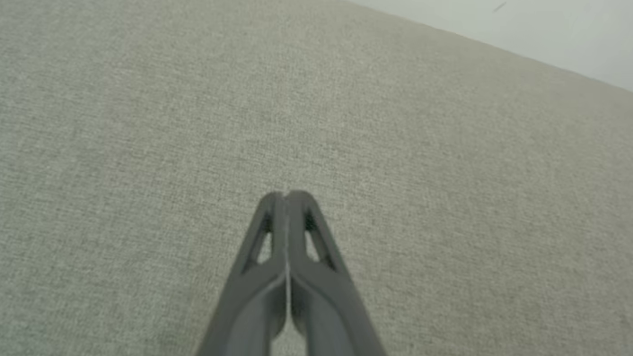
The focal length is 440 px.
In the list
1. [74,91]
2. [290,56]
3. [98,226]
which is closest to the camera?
[98,226]

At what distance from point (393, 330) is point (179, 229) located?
92mm

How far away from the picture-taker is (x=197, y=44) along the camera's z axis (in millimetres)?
262

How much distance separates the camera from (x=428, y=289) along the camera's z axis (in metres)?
0.195

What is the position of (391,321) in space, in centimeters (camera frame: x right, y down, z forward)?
(2.8, 5.6, 18.1)

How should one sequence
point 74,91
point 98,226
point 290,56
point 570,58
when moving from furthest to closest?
point 570,58 > point 290,56 > point 74,91 > point 98,226

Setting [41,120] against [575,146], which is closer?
[41,120]

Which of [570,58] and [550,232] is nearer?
[550,232]

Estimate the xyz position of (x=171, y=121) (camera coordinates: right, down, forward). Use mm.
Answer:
(-71, -28, 210)

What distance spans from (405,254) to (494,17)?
0.522 meters

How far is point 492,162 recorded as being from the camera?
0.868 feet

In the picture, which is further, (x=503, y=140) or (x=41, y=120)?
(x=503, y=140)

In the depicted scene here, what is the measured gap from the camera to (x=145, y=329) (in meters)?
0.150

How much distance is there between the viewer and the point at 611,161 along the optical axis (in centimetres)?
31.4

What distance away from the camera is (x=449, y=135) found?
0.884 ft

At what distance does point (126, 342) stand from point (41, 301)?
3.2 cm

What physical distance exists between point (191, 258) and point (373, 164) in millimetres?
106

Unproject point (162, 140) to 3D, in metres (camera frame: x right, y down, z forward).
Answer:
(-0.072, -0.018, 0.201)

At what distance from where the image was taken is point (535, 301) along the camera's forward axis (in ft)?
0.691

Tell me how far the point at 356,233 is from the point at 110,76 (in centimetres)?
14.8

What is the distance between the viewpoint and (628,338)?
0.711 ft

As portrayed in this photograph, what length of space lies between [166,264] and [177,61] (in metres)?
0.129

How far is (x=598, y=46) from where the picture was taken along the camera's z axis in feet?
2.105
